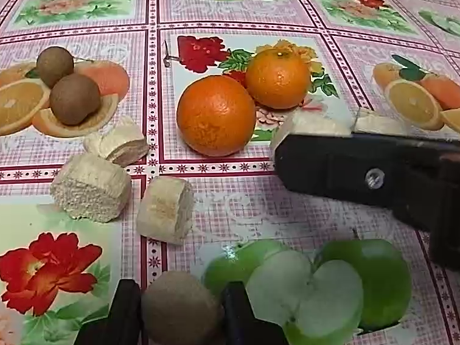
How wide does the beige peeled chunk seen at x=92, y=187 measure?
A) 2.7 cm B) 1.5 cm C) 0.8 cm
A) 2.7 cm
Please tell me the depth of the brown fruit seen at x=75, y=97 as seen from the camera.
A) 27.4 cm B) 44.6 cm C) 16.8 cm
C) 16.8 cm
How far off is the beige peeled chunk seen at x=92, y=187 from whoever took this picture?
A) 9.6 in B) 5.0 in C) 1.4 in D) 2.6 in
B) 5.0 in
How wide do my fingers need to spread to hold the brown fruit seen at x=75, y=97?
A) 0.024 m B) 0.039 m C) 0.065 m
A) 0.024 m
